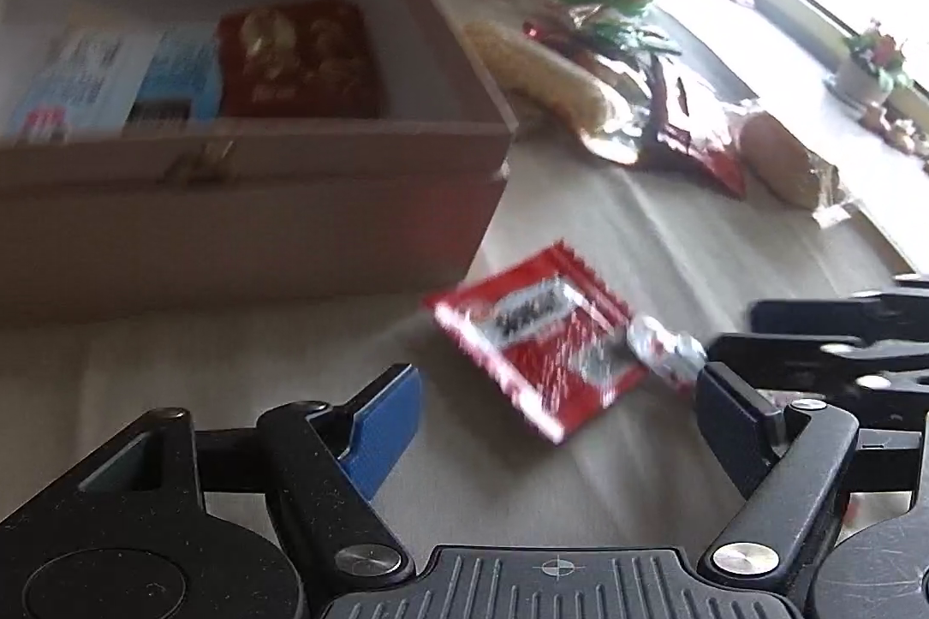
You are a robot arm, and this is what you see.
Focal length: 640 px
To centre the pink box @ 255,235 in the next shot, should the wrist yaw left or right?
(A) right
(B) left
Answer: (B) left
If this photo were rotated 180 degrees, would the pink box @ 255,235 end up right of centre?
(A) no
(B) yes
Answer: (B) yes
